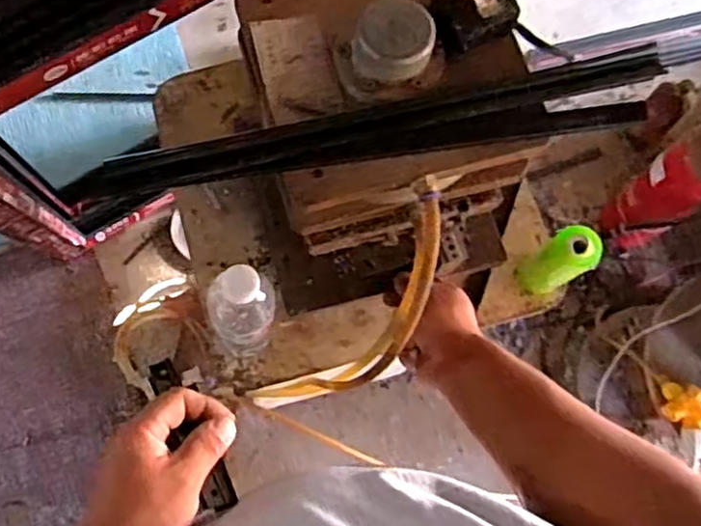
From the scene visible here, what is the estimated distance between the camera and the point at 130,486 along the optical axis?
17.56 inches

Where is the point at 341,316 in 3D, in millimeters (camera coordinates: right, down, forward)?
(-14, 63, 818)

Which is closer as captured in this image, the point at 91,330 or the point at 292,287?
the point at 292,287

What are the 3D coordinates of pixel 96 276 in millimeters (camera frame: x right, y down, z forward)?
(-617, 33, 1595)

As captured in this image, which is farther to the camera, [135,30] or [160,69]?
[160,69]

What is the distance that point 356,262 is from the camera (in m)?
0.75

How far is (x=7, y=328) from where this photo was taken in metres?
1.54

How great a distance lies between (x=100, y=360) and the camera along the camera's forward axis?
5.106ft

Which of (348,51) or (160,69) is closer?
(348,51)

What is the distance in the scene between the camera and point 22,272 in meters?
1.56

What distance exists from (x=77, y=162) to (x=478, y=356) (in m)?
1.47

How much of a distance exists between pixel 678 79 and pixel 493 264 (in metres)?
1.26

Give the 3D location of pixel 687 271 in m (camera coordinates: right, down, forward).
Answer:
(0.749, 0.022, 1.728)

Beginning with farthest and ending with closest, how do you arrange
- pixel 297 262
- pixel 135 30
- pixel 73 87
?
pixel 73 87 → pixel 297 262 → pixel 135 30

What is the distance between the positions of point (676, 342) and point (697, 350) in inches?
1.40

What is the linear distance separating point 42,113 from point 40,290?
1.577ft

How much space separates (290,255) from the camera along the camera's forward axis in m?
0.75

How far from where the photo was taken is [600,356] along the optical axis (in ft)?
5.65

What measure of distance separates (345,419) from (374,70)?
121.4cm

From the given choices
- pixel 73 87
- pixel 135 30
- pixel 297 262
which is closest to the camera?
pixel 135 30

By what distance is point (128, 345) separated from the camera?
1.49m

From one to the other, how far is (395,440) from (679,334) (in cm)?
61.1

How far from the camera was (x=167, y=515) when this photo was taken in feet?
1.46
